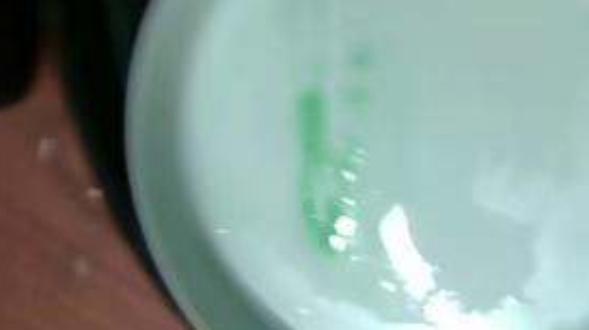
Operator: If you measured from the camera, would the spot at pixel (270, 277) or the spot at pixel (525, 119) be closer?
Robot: the spot at pixel (525, 119)
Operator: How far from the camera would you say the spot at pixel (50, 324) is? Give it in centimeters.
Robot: 33.0 centimetres
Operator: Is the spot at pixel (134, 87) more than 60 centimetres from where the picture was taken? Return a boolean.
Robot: false
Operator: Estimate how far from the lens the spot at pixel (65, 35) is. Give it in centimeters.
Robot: 28.7 centimetres
